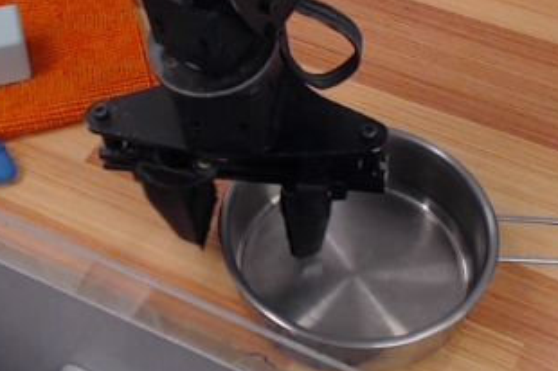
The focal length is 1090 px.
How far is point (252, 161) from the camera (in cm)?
37.3
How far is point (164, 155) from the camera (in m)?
0.374
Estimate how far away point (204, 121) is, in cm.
34.2
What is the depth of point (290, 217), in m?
0.375
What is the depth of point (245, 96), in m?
0.327
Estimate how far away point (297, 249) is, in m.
0.396
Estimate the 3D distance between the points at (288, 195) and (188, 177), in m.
0.041
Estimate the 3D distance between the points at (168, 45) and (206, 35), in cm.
2.2
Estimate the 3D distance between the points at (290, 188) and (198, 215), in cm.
5.2
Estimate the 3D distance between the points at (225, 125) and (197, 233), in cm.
7.5
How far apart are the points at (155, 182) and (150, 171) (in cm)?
0.4
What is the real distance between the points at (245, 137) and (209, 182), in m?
0.075
